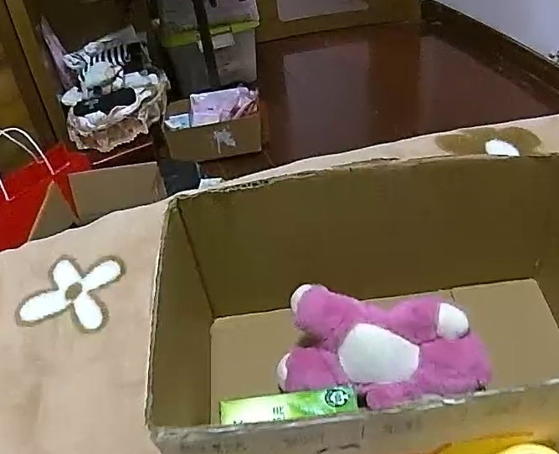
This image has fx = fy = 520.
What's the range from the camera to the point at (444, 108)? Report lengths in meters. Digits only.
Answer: 1.546
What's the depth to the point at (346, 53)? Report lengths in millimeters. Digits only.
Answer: 1897
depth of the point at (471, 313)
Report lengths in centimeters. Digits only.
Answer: 32.8
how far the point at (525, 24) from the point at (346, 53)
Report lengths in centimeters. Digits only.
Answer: 68.7
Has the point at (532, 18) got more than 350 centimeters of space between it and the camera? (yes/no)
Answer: no
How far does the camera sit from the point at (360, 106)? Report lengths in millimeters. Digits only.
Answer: 1565
